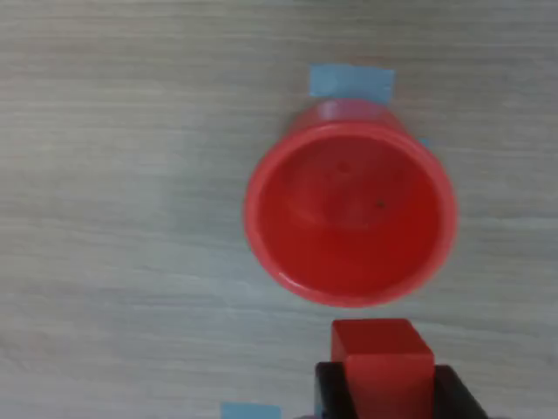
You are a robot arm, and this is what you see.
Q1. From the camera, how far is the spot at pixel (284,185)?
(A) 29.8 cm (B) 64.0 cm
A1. (A) 29.8 cm

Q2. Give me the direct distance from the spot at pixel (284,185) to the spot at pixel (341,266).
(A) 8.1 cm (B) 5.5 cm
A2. (B) 5.5 cm

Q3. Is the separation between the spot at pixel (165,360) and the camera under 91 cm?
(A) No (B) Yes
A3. (B) Yes

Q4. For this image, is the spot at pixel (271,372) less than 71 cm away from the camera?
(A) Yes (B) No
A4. (A) Yes

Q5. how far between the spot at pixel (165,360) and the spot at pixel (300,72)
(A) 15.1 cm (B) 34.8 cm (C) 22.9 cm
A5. (C) 22.9 cm

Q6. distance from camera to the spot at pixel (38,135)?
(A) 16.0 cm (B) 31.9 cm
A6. (B) 31.9 cm

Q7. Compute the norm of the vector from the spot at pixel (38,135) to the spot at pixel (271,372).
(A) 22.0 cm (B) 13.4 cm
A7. (A) 22.0 cm

